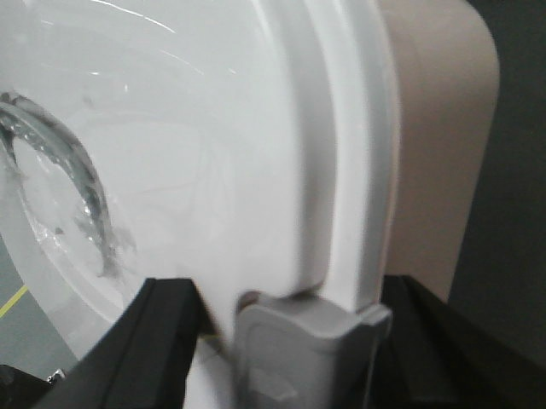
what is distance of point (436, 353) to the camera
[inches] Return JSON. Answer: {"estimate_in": 3.2}
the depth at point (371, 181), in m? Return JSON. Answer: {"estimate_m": 0.076}
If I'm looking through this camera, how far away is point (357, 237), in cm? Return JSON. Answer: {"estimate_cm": 7.9}
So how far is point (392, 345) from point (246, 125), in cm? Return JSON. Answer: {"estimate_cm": 5.1}
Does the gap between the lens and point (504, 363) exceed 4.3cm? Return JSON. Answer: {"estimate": true}
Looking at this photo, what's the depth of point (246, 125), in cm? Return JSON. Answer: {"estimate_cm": 8.0}
